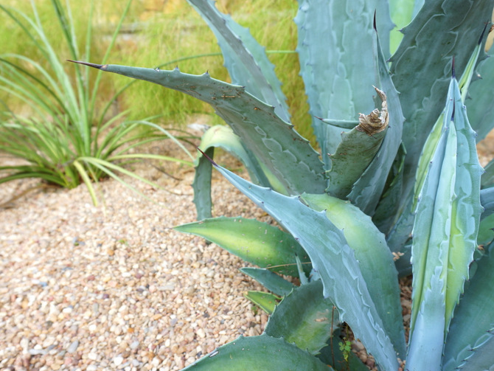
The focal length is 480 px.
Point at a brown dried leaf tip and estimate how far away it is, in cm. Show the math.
Position in the image: (374, 117)
Endpoints: (367, 133), (385, 94)
Apparent size = sqrt((385 - 367)**2 + (133 - 94)**2) = 43 px
True size ~ 7.8 cm
Distance from the camera = focal length * true size / apparent size = 480 * 7.8 / 43 = 87.1 cm
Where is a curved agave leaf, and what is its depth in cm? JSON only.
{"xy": [444, 237], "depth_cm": 84.1}
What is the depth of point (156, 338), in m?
1.26
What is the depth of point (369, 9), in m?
1.19
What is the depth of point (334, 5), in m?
1.23
